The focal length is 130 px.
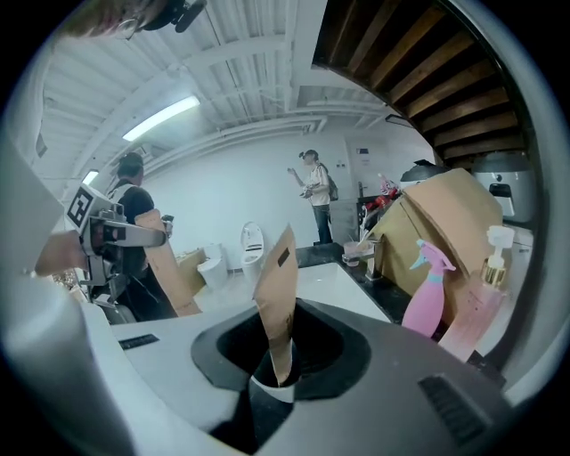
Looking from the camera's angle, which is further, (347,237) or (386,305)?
(347,237)

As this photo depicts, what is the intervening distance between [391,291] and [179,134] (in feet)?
10.737

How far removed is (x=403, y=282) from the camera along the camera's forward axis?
33.2 cm

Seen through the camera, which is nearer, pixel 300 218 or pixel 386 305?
pixel 386 305

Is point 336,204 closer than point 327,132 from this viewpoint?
Yes

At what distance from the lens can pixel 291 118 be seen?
1.795 meters

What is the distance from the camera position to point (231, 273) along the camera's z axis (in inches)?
100.76

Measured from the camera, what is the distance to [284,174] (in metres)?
2.350

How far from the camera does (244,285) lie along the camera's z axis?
2.160m

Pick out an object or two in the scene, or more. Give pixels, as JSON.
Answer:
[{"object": "tan paper packet", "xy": [277, 286]}]

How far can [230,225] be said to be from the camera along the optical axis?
2.448 m

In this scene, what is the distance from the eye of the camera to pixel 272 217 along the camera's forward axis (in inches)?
96.78

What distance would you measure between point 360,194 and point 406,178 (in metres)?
1.539

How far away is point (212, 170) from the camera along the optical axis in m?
2.276

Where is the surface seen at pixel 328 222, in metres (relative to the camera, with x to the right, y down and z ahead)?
(0.641, -0.126, 1.966)

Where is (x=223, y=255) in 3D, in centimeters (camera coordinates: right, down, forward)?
(-122.5, 48.3, 246.3)

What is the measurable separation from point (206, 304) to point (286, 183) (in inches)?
94.94

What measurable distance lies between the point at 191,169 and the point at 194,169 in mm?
67
